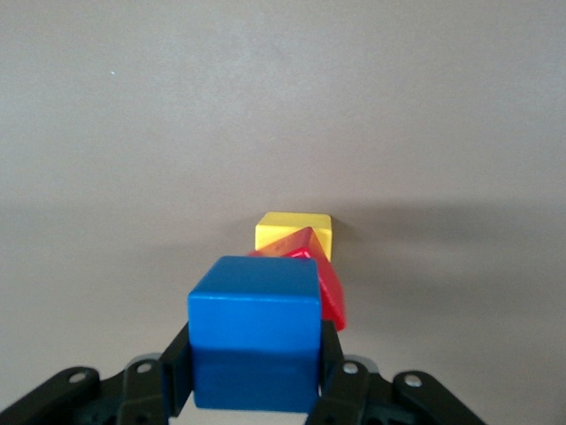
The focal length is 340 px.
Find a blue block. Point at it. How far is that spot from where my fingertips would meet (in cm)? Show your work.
Where the fingertips would meet: pixel (262, 338), depth ≈ 16.4 cm
Blue block: pixel (255, 332), depth ≈ 13.2 cm
Ahead = object depth - fingertip depth = 13.2 - 16.4 = -3.2 cm
Right of the fingertips ≈ -0.1 cm
Down from the fingertips ≈ -1.4 cm
Total distance = sqrt(ahead^2 + right^2 + down^2) = sqrt((-3.2)^2 + (-0.1)^2 + (-1.4)^2) = 3.5 cm
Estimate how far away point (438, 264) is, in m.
0.263
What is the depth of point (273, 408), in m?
0.136
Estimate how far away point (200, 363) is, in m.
0.134
